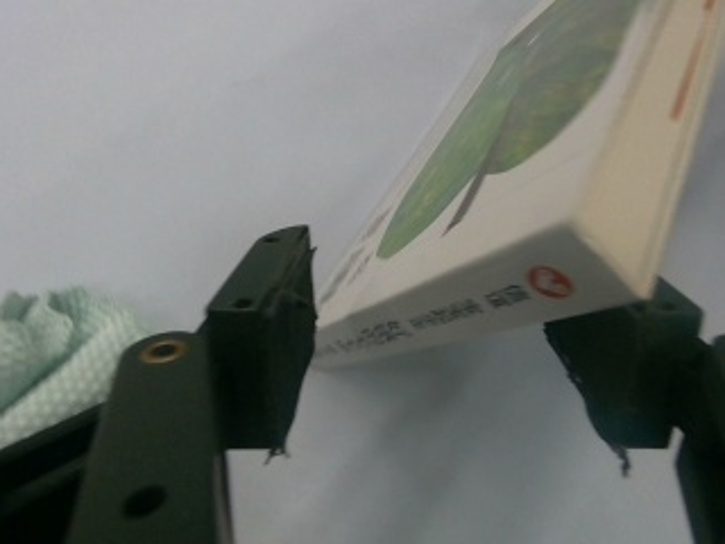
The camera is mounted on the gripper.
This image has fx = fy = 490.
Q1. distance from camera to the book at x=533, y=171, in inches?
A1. Around 3.0 in

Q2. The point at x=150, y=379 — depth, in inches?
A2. Around 2.9 in

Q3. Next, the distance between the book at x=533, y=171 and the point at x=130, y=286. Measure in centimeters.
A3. Around 16.4 cm

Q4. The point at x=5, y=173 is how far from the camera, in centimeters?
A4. Around 22.1 cm

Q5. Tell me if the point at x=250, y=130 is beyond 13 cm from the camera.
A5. Yes

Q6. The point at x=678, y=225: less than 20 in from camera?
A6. Yes

